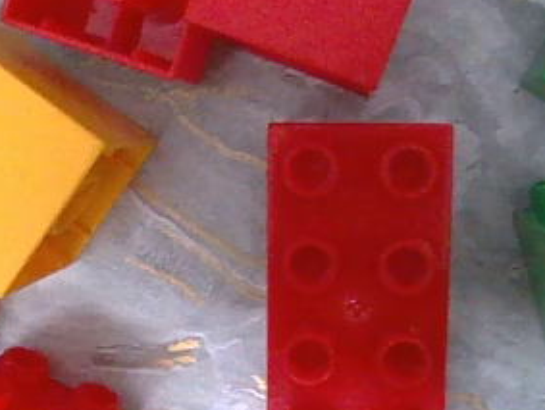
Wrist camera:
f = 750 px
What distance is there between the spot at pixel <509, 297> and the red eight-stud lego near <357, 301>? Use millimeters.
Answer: roughly 36 millimeters
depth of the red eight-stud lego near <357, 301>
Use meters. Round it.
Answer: That's 0.13 meters.
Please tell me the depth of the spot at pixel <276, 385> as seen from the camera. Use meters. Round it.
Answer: Around 0.13 meters.
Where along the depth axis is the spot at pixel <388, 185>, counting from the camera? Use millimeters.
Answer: Roughly 124 millimeters.
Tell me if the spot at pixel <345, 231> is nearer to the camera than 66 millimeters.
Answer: no
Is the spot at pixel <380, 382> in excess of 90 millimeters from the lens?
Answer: yes
